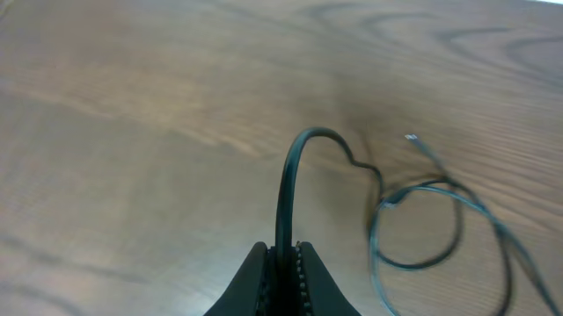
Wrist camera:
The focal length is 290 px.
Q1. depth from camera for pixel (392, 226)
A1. 13.2 inches

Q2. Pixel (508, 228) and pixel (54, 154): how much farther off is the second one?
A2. 2.7 inches

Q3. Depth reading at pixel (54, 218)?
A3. 14.4 inches

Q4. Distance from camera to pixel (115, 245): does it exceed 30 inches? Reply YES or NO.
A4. NO

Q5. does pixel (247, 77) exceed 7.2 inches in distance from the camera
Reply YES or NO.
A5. YES

